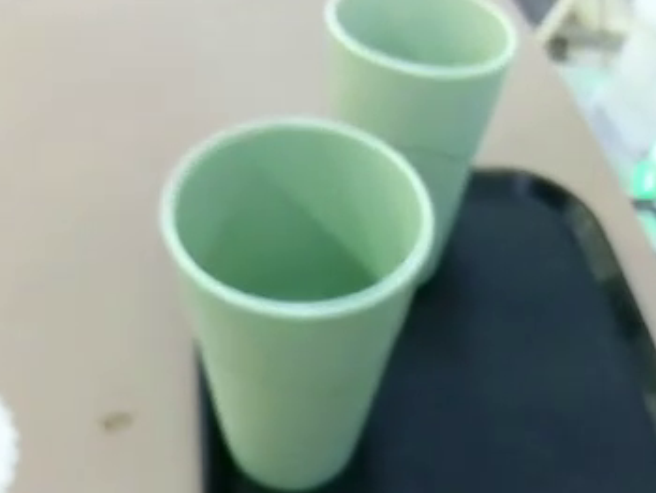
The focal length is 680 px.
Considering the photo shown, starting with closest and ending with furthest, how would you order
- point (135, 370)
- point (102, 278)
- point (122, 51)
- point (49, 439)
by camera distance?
point (49, 439) < point (135, 370) < point (102, 278) < point (122, 51)

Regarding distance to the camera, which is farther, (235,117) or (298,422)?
(235,117)

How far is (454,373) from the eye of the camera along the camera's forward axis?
1.204 feet

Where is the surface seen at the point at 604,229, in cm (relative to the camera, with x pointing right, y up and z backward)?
(19.3, 1.5, -45.2)

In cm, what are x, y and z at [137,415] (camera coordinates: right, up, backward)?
(-9.9, -8.6, -33.7)

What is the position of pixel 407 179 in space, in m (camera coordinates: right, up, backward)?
(0.027, 0.023, -0.231)

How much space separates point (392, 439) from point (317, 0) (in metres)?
0.448

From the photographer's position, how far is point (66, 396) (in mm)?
340

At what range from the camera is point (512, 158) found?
1.618 feet

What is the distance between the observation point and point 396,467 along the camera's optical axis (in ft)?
1.074

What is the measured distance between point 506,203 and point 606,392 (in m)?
0.151

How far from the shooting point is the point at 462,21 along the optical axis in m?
0.326

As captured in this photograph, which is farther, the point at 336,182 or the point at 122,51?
the point at 122,51

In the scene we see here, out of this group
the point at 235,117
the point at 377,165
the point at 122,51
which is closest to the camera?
the point at 377,165

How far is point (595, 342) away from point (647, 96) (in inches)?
16.40

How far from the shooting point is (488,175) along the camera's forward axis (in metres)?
0.460

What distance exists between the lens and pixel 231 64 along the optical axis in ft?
1.801

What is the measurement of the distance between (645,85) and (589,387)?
44.9 centimetres

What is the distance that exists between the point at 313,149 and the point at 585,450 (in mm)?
224

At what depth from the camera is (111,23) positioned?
58.9 centimetres

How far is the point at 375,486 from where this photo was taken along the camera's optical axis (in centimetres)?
32.0

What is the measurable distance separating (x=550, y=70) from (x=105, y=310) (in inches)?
17.03
